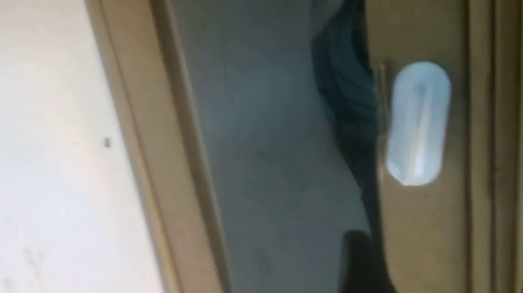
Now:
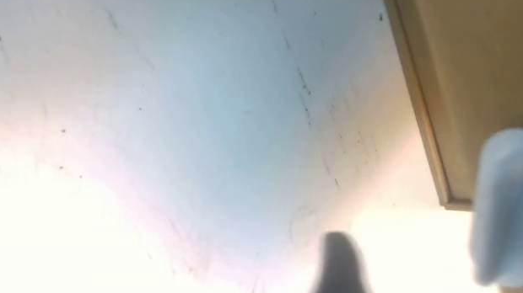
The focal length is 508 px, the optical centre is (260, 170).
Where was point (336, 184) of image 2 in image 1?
out of view
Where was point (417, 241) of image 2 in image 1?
out of view
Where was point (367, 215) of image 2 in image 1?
out of view
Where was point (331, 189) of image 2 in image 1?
out of view
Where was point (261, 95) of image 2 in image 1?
out of view
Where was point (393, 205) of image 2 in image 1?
out of view
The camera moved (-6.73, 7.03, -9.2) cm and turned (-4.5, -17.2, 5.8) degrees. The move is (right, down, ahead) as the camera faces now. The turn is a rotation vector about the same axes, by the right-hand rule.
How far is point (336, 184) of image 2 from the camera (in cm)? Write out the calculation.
In image 1: out of view, so can't triangulate
Depth ≈ 28.3 cm
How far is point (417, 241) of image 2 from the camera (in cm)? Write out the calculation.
In image 1: out of view, so can't triangulate
Depth ≈ 34.2 cm
